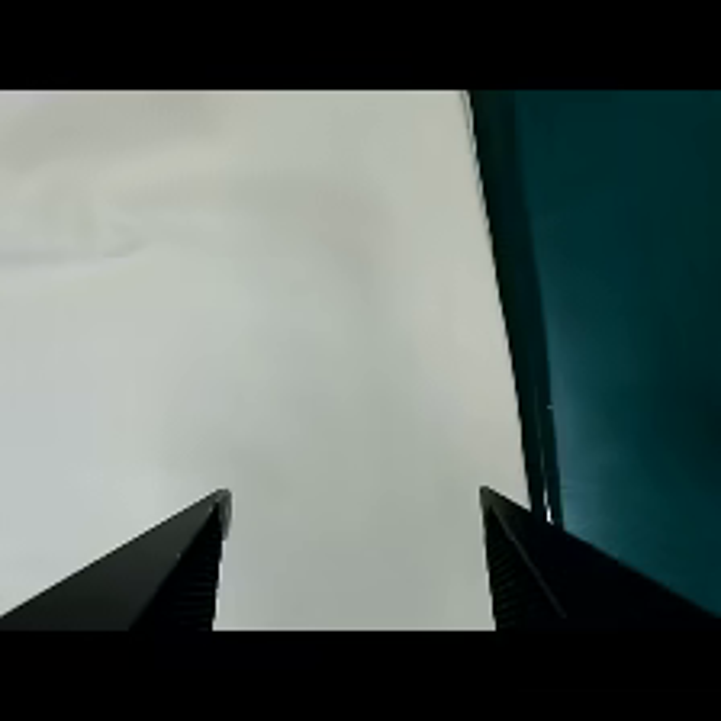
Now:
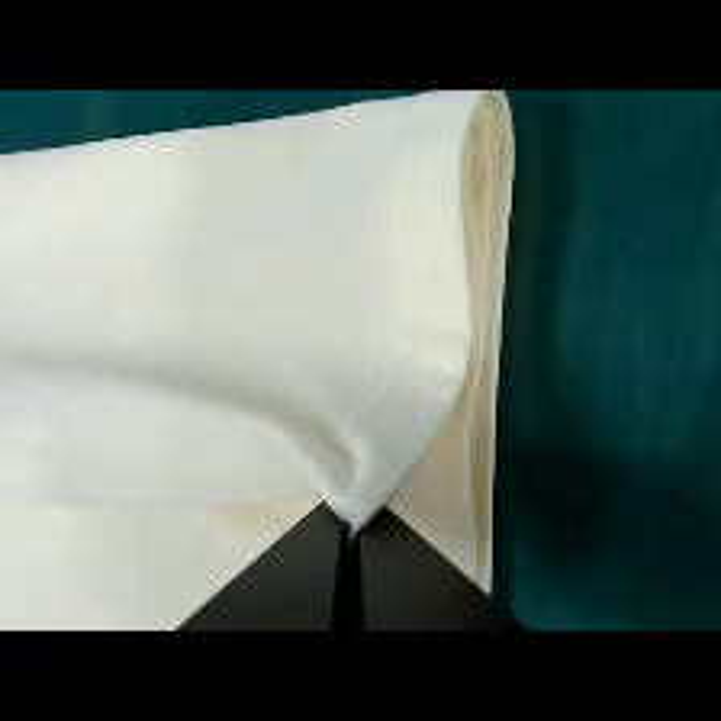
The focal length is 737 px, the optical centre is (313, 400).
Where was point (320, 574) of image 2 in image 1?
on the gripper
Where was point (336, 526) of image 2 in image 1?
on the gripper
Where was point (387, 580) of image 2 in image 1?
on the gripper
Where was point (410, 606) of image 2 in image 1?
on the gripper
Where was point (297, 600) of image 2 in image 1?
on the gripper
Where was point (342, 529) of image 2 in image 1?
on the gripper
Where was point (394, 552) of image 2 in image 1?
on the gripper
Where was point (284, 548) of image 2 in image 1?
on the gripper
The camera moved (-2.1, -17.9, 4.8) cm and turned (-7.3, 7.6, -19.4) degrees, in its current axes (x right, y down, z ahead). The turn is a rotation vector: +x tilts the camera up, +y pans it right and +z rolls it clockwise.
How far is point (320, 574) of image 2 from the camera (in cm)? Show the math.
Match in image 1: it moves with the camera, so can't triangulate
Depth ≈ 12.2 cm
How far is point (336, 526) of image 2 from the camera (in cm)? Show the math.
Match in image 1: it moves with the camera, so can't triangulate
Depth ≈ 14.4 cm
